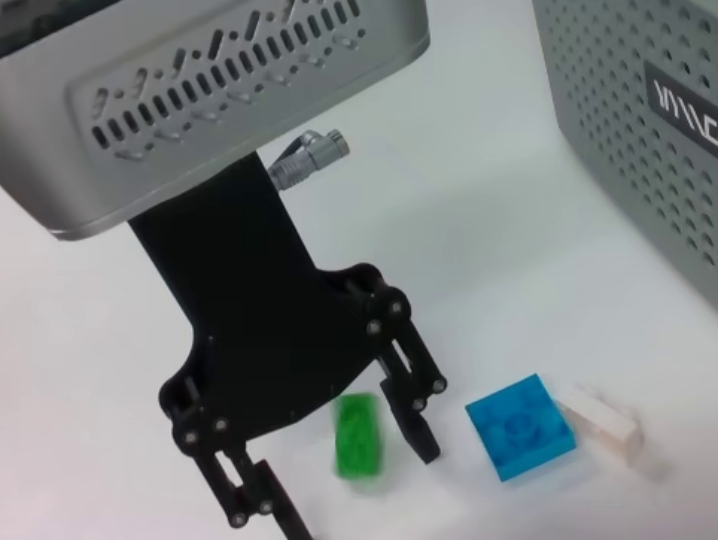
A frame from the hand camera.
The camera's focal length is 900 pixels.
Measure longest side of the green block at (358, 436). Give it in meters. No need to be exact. 0.03 m.
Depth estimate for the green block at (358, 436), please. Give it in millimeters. Somewhere near 351 mm.
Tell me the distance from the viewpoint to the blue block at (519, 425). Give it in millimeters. About 340 mm from the camera.
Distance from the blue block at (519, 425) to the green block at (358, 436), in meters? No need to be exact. Approximately 0.06 m.
